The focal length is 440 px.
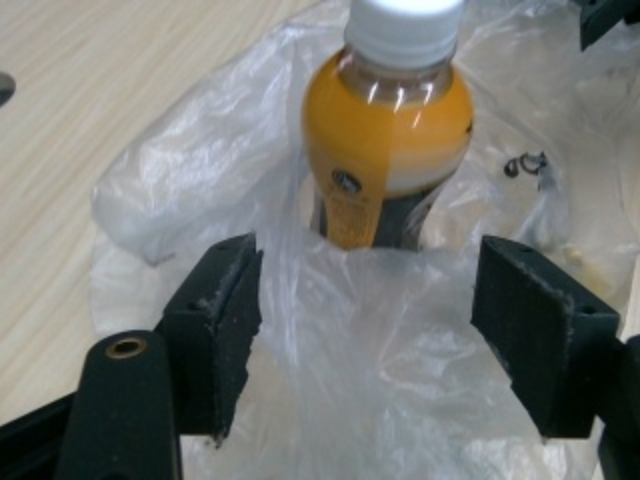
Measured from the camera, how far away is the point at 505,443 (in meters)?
0.156

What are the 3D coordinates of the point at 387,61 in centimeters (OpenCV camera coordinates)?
(1.8, -4.7, 11.3)

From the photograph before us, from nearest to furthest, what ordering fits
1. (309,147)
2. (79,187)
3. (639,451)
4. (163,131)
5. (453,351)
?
(639,451), (309,147), (453,351), (163,131), (79,187)

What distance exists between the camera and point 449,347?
0.168m

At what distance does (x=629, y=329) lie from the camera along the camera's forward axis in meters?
0.236

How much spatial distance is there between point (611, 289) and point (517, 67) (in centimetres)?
13.3

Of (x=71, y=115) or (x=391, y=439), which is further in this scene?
(x=71, y=115)

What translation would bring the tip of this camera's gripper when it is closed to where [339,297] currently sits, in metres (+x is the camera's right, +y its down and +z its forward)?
(-0.005, 0.013, 0.042)

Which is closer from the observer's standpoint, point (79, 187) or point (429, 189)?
point (429, 189)

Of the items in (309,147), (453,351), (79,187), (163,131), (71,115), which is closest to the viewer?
(309,147)

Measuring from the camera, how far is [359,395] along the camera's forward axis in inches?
6.08

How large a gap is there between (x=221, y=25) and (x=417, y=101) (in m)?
0.302

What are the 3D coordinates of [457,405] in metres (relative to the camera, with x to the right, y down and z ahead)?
(0.051, 0.061, 0.159)

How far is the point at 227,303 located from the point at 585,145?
29.2 cm

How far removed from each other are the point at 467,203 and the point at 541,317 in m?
0.170

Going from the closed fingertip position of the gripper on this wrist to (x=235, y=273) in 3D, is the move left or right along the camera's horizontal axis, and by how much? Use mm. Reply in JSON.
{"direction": "left", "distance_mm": 28}

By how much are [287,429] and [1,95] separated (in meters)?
0.326

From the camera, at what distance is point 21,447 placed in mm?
62

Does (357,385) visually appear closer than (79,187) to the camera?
Yes

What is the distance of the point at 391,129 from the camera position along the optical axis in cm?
12.4

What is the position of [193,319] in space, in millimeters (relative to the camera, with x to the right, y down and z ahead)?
(-20, 12, 69)

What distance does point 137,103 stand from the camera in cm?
31.9

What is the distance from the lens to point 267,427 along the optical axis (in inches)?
8.29

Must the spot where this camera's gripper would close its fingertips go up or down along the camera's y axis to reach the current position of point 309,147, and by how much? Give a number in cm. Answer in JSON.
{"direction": "up", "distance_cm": 3.8}

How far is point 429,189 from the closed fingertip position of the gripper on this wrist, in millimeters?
46

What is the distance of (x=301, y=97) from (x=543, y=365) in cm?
16.3

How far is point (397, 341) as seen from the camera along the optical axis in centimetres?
16.5
